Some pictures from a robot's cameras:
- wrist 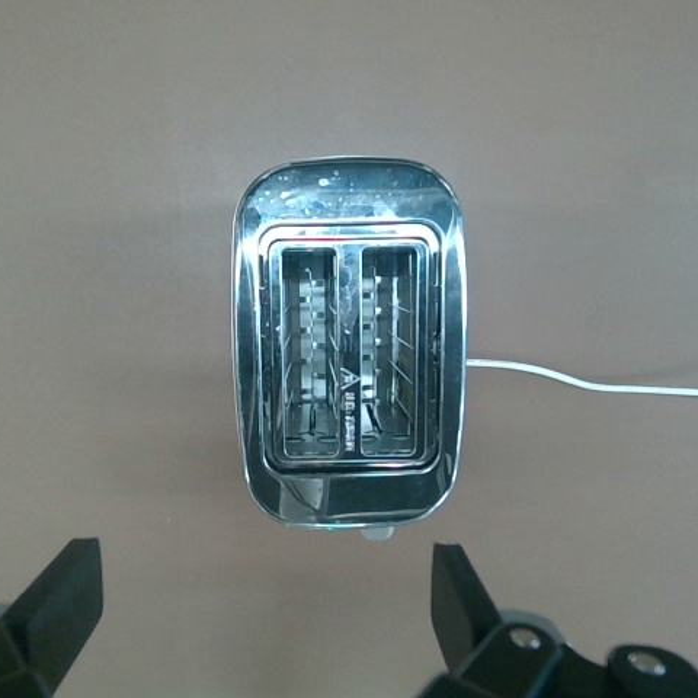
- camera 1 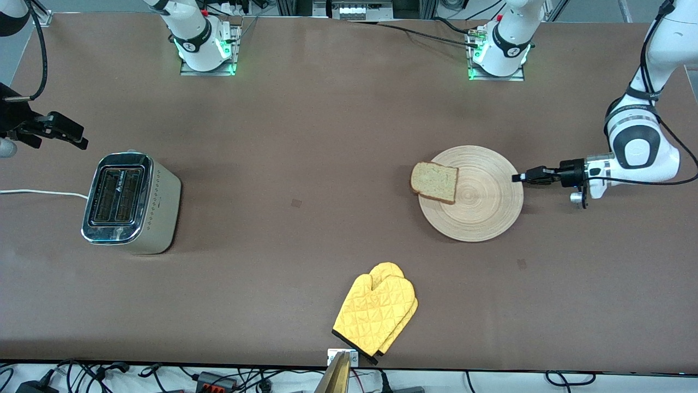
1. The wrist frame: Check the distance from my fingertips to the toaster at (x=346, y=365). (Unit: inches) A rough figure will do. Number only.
9
